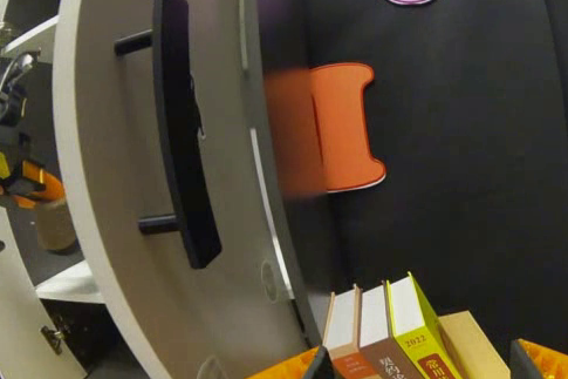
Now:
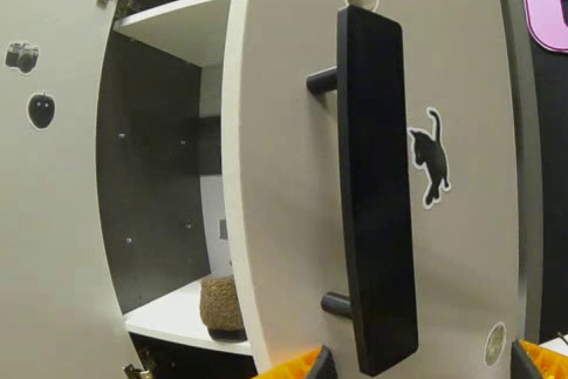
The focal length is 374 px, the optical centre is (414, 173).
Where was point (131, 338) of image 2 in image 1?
[42, 303]
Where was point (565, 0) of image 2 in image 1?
out of view
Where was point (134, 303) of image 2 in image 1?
[44, 275]
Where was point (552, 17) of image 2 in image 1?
out of view
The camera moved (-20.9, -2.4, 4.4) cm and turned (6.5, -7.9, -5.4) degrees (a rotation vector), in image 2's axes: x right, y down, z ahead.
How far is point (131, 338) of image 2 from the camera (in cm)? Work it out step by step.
Match in image 1: (42, 303)
Lens distortion: too large to triangulate
Depth ≈ 35.9 cm
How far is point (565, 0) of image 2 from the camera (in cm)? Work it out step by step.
Match in image 1: out of view, so can't triangulate
Depth ≈ 80.0 cm
